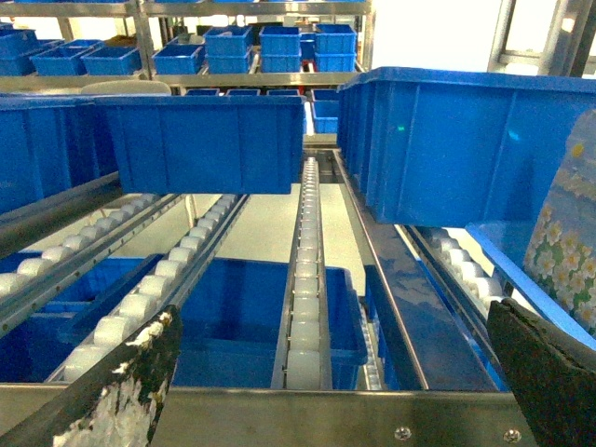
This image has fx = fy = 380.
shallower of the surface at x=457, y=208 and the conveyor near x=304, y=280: the conveyor near x=304, y=280
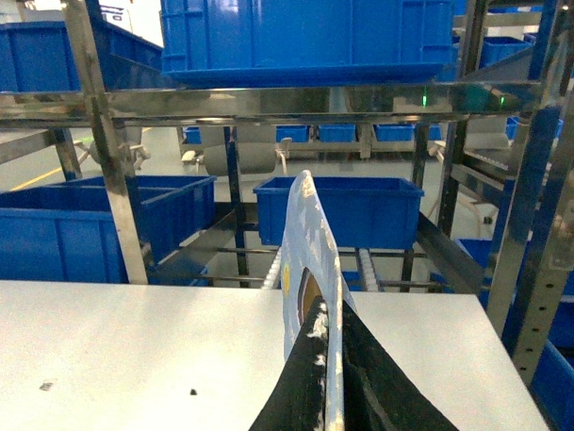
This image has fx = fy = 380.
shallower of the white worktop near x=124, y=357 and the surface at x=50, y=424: the surface at x=50, y=424
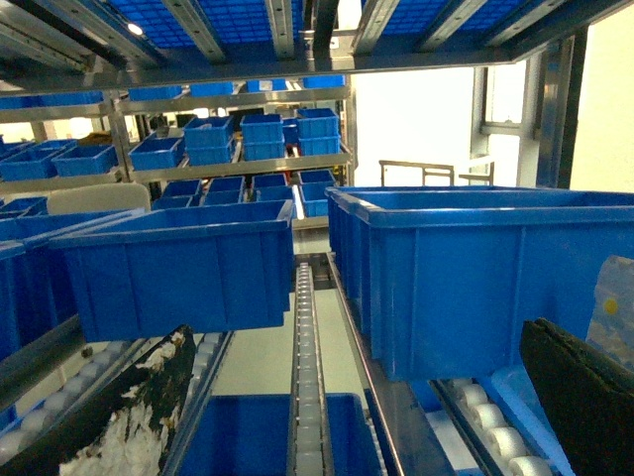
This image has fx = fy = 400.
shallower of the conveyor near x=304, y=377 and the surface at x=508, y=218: the surface at x=508, y=218
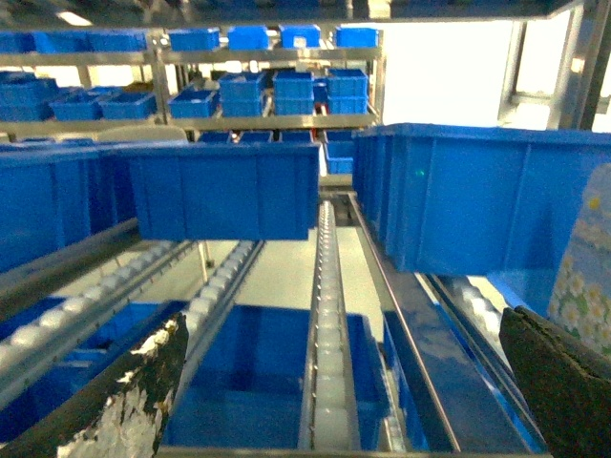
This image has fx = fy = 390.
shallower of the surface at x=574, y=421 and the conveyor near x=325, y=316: the surface at x=574, y=421
